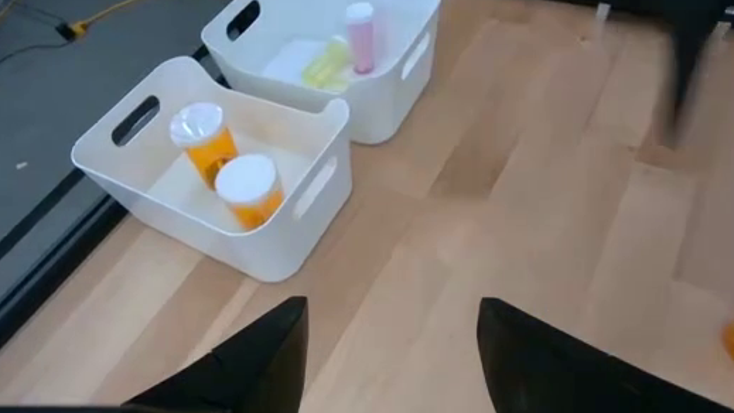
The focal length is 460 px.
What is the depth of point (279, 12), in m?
0.498
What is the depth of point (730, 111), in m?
0.398
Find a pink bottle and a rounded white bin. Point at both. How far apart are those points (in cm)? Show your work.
Pink bottle: pixel (361, 10), depth ≈ 43.7 cm
Rounded white bin: pixel (140, 169), depth ≈ 41.1 cm
Offset across the image ≈ 25.3 cm
Depth offset = 43.7 - 41.1 = 2.6 cm
Straight-line distance = √(offset across the image² + depth offset²) = √(25.3² + 2.6²) = 25.4 cm
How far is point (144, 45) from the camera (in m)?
2.286
